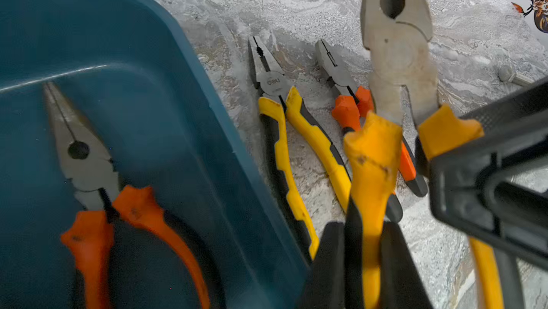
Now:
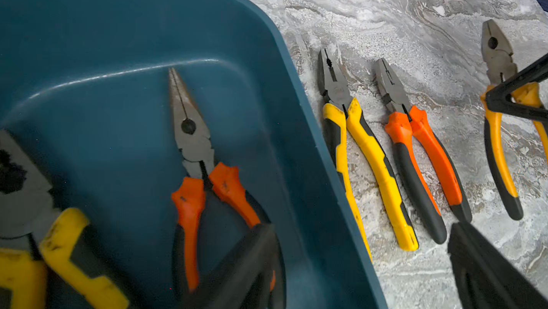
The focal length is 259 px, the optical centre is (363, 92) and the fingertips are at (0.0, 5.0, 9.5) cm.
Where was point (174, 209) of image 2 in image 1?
[68, 252]
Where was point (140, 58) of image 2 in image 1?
[7, 74]
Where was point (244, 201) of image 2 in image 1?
[162, 224]
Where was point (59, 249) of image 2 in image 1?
out of view
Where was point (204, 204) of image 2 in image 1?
[111, 237]
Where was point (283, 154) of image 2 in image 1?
[211, 161]
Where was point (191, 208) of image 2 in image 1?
[90, 248]
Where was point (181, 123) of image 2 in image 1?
[67, 147]
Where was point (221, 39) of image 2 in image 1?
[115, 40]
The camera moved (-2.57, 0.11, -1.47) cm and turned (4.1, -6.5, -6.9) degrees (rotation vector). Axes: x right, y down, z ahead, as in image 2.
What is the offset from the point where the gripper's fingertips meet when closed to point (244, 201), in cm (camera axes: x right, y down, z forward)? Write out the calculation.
Same point in image 1: (162, 224)
Lens distortion: small
Without the rotation = (162, 224) rotated by (-4.1, 6.5, 6.9) degrees = (185, 214)
Disparity in x = 185 - 244 = -59 px
Pixels from centre = 185 - 363 = -178 px
Depth = (focal length · move right - pixels from centre · move ahead) / disparity = (259 · (-2.57) - (-178) · (-1.47)) / (-59) = (-665.63 - 261.66) / (-59) = -927.29 / (-59) = 15.7 cm
Right of the camera ≈ -7.2 cm
Down from the camera ≈ 6.2 cm
From the fingertips = (right, down, depth) - fingertips = (-7.2, 6.2, 15.7) - (0.0, 5.0, 9.5) = (-7.2, 1.2, 6.2) cm
Between the fingers? no
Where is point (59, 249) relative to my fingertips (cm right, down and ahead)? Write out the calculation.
Same point in image 1: out of view, so can't triangulate
Depth by eye ≈ 12.3 cm
Right of the camera ≈ -14.5 cm
Down from the camera ≈ 7.1 cm
From the fingertips = (right, down, depth) - fingertips = (-14.5, 7.1, 12.3) - (0.0, 5.0, 9.5) = (-14.5, 2.1, 2.8) cm
Between the fingers? no
